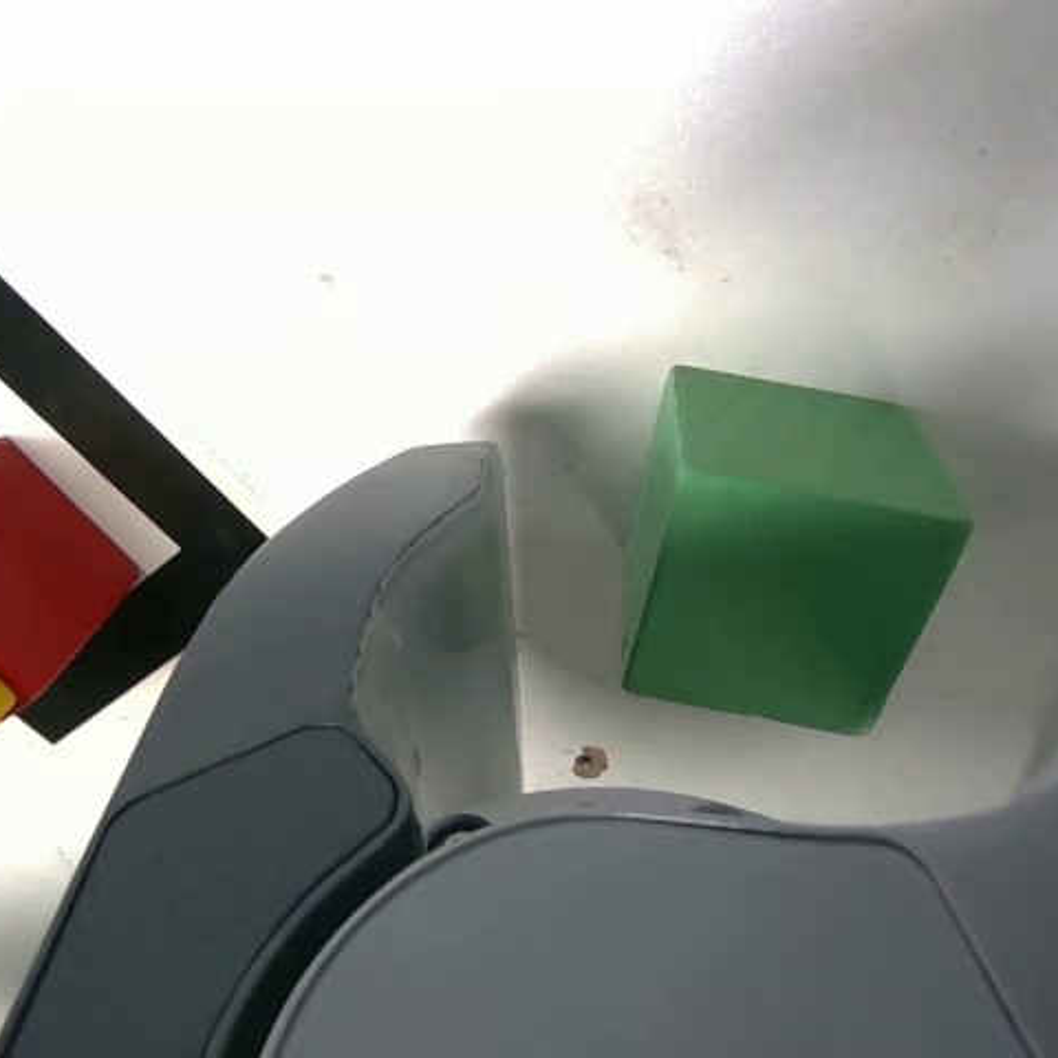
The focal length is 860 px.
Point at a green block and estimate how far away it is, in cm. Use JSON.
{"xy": [796, 554], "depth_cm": 11.6}
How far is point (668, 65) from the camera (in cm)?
12.4
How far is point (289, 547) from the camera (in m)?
0.098
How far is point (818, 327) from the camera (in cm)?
14.0
